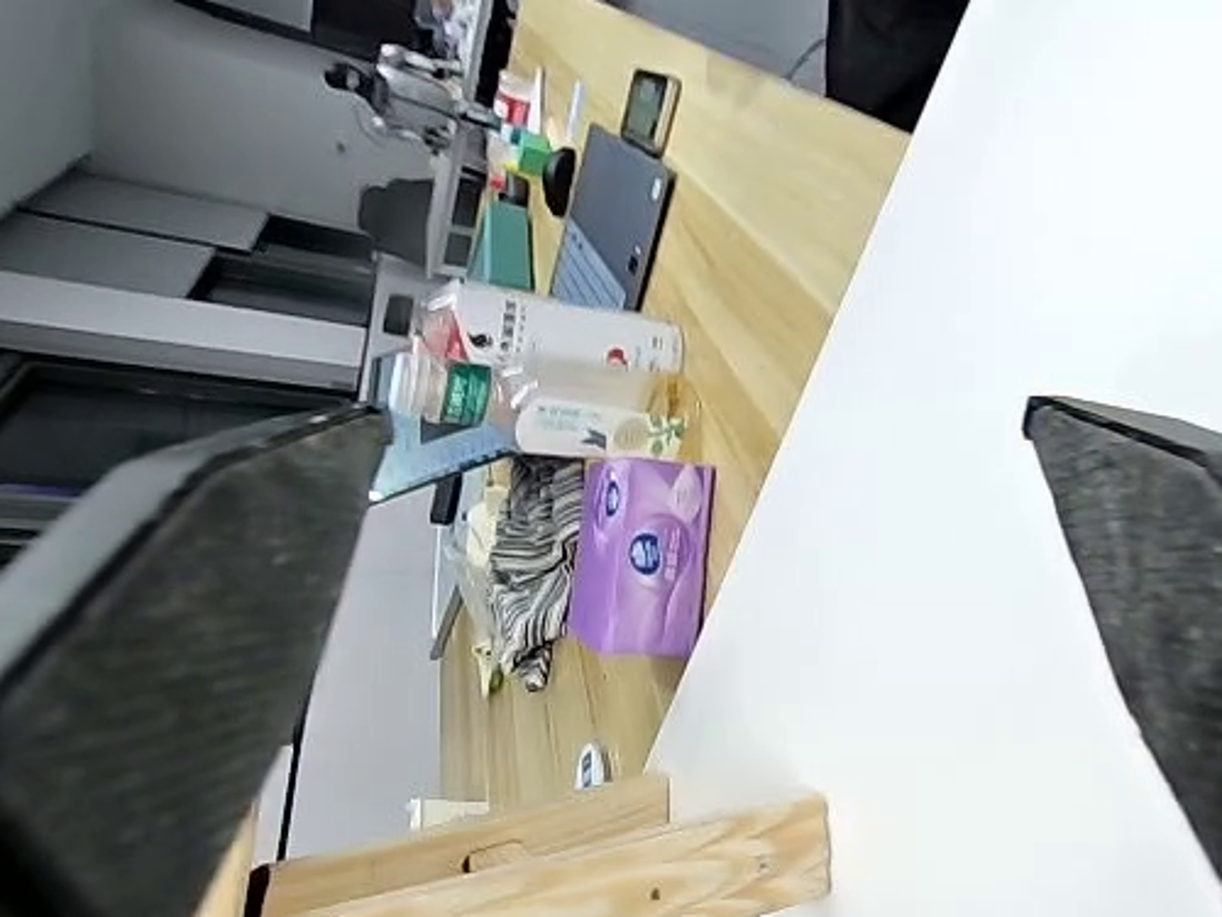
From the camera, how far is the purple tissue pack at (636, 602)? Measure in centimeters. around 47.3 cm
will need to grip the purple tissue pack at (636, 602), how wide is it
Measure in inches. around 3.3 in
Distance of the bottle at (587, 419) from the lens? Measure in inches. around 20.8 in
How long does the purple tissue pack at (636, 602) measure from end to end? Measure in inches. around 4.8 in
